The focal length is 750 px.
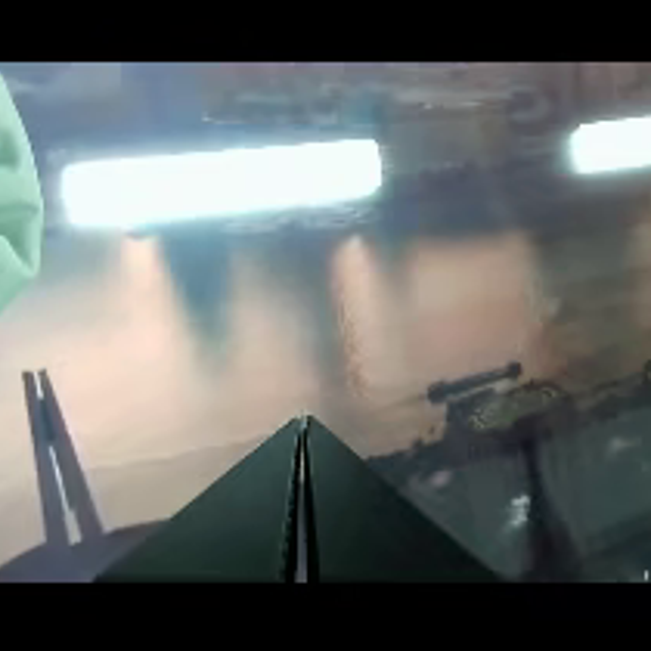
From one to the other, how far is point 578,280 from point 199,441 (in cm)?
26.0

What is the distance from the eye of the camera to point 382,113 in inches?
16.24

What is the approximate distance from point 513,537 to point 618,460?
0.309 feet

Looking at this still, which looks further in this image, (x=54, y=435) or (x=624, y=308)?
(x=624, y=308)

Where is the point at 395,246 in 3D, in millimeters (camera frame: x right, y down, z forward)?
(39, -44, 417)

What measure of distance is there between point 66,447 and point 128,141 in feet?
0.48

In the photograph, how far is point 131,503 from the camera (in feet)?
1.16

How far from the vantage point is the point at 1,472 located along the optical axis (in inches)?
12.86

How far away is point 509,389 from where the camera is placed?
45.1 cm

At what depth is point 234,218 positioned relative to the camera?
1.232 ft

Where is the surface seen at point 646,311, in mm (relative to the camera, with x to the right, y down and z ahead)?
(211, -9, 499)

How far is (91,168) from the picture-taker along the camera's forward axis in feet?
1.13

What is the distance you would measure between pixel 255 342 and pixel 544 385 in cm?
19.1

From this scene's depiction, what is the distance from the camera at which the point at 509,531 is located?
0.45m

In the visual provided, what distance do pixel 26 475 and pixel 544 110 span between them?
35.9cm

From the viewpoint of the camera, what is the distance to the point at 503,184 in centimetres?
44.8

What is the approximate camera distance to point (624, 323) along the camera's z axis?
19.34 inches

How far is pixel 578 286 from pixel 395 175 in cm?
14.6

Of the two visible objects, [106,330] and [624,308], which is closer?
[106,330]

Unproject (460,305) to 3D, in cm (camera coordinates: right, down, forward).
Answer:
(7.8, -1.2, 43.6)
